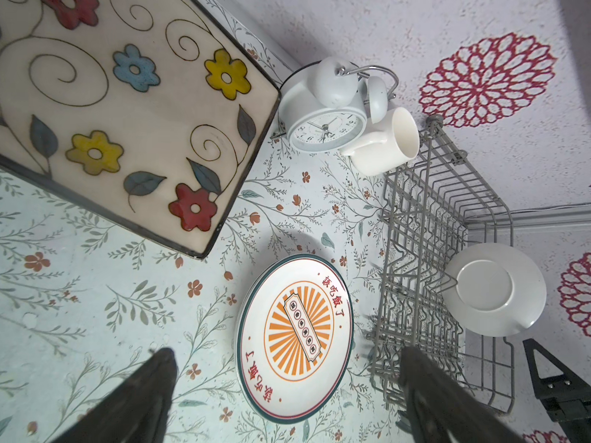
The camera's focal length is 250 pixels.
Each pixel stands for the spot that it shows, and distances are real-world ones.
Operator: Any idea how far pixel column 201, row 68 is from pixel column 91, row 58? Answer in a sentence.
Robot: Going straight from pixel column 201, row 68 to pixel column 91, row 58 covers 8.5 cm.
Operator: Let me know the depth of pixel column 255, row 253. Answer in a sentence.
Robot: The depth of pixel column 255, row 253 is 30.4 cm.
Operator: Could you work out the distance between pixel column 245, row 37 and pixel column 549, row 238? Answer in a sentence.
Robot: Going straight from pixel column 245, row 37 to pixel column 549, row 238 covers 82.6 cm.
